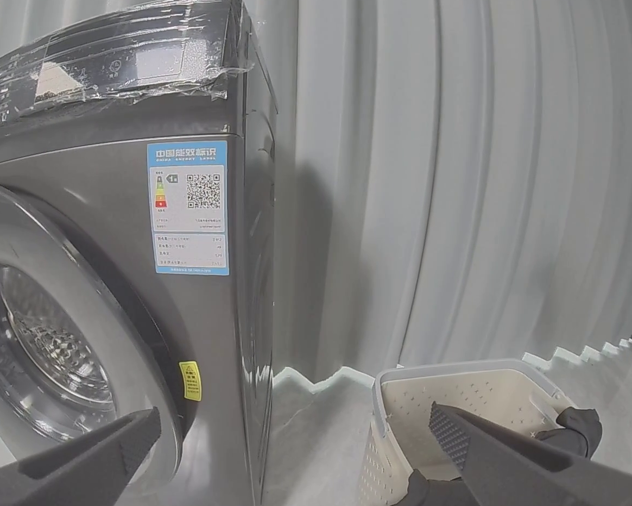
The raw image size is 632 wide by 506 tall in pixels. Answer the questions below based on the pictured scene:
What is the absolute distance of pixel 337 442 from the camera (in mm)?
686

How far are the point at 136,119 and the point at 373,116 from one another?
2.323 feet

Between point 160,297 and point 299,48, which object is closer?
point 160,297

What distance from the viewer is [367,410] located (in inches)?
32.05

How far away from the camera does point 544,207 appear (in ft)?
2.751

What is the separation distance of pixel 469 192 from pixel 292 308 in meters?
0.630

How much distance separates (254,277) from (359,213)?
0.545m

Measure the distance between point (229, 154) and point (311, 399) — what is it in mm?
852

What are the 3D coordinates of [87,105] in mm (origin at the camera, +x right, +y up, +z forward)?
(-181, 124, 171)

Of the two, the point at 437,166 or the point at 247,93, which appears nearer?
the point at 247,93

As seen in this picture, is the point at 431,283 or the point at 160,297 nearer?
the point at 160,297

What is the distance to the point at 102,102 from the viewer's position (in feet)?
0.566

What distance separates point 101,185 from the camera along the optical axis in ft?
0.641

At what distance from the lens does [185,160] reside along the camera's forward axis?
0.198 meters

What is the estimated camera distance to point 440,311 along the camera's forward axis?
874mm

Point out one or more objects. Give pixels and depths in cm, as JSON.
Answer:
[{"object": "washer", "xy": [95, 287], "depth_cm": 18.0}]

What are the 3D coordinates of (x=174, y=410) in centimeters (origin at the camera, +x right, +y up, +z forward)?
(-13.1, -14.6, 22.0)

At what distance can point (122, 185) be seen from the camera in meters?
0.197
